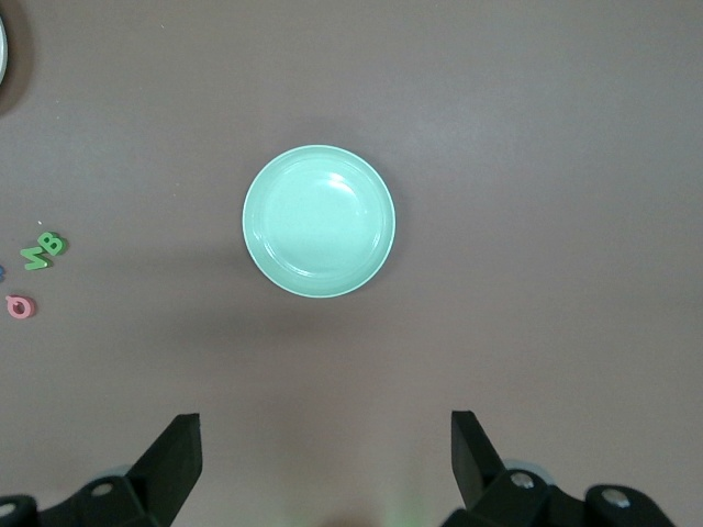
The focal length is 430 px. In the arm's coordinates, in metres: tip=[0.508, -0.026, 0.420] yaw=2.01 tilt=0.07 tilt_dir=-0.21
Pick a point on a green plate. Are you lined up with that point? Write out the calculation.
Green plate: pixel (319, 220)
Where the gripper would land: (356, 256)
Offset right in the image ≈ -0.050 m
Offset up in the image ≈ 0.050 m
Image right, in the arm's axes = (cos(yaw), sin(yaw)) = (cos(2.01), sin(2.01)) = (-0.425, 0.905)
Image up, in the arm's axes = (-sin(yaw), cos(yaw)) = (-0.905, -0.425)
Move = offset right × image right + offset up × image up = -0.050 × (-0.425, 0.905) + 0.050 × (-0.905, -0.425) = (-0.024, -0.067) m
Target = tip + move = (0.508, -0.026) + (-0.024, -0.067) = (0.484, -0.093) m
Distance to move = √((-0.024)² + (-0.067)²) = 0.071 m
Lined up (within 0.02 m)? 0.071 ≥ 0.02, so no
